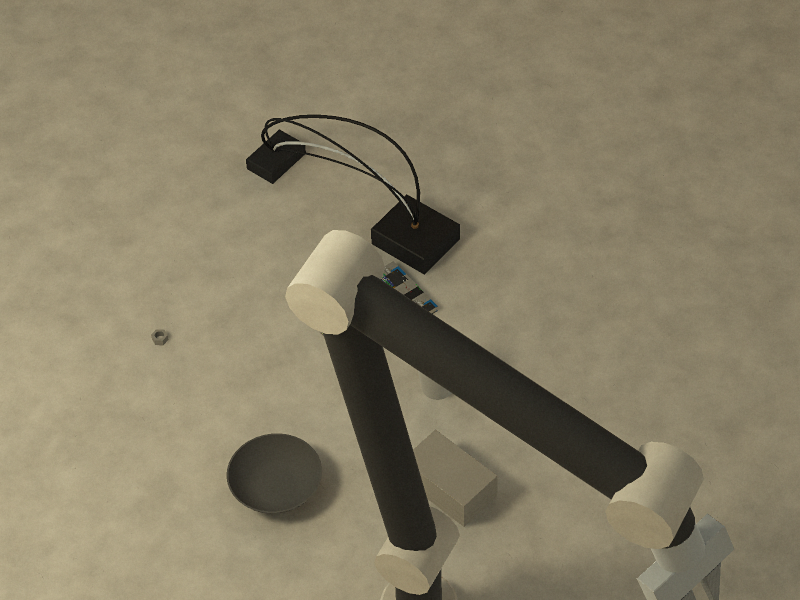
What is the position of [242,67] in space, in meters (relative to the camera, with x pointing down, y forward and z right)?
(-0.465, 4.098, -0.315)

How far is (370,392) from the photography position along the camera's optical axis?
9.305 feet

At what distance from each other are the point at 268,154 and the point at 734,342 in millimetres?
954

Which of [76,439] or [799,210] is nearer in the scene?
[76,439]

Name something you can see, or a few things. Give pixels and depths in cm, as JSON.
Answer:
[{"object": "bowl", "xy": [274, 473], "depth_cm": 347.5}]

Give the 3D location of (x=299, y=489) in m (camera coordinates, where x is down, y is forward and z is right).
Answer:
(0.319, 3.452, -0.169)

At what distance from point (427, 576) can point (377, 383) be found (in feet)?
1.332

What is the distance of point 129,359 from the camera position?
3641mm

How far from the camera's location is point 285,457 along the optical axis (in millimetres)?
3484

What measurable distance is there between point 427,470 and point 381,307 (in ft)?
2.517

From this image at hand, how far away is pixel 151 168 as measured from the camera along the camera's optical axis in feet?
12.896

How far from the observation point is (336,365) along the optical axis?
110.66 inches

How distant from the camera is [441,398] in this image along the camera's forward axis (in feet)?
11.700

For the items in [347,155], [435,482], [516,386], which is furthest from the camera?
[347,155]

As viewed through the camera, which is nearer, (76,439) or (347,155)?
(76,439)

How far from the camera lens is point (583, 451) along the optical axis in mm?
2655

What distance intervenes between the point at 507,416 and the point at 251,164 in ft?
4.463

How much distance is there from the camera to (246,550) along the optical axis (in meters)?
3.384
